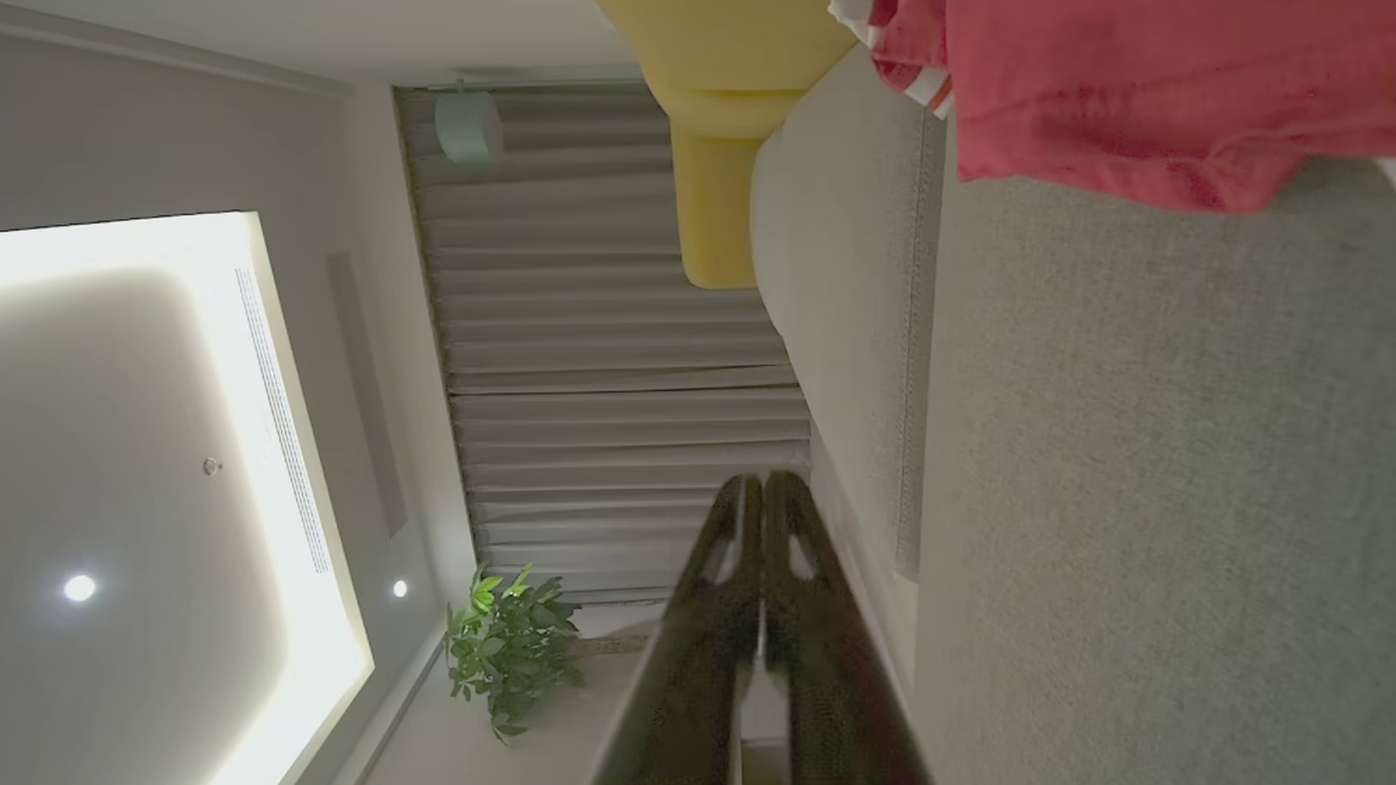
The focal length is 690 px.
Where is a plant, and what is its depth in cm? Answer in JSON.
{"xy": [510, 633], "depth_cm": 328.4}
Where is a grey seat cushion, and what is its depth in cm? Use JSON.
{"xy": [883, 172], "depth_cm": 58.5}
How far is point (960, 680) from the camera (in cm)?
33.4
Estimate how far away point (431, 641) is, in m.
3.739
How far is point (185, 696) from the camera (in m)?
2.152
